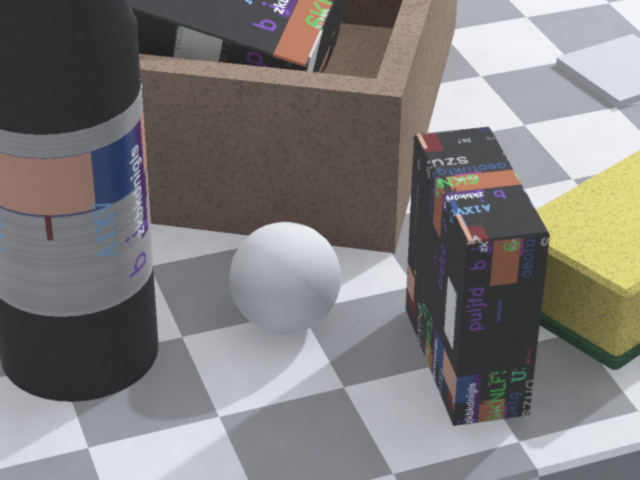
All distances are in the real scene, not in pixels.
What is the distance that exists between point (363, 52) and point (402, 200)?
150 millimetres

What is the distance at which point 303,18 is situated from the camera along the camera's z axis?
25.68 inches

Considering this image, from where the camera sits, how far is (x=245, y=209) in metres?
0.657

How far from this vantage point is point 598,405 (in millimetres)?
580

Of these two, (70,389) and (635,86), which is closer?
(70,389)

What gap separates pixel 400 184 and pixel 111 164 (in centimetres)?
15.5

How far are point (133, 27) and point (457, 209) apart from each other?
0.124 m

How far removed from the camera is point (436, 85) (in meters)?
0.748

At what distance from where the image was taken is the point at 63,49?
1.634ft

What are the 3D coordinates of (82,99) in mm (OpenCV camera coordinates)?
(-76, -45, 508)

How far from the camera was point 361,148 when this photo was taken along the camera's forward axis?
24.75 inches

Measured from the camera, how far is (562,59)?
0.781m

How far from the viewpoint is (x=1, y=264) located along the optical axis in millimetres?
552

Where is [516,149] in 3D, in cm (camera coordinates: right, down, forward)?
(9.0, -4.1, 72.1)

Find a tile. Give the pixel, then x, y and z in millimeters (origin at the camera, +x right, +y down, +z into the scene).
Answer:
(608,69), at (141, -83, 773)

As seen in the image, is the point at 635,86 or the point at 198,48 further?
the point at 635,86

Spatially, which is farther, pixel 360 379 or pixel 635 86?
pixel 635 86

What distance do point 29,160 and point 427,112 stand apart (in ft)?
0.823
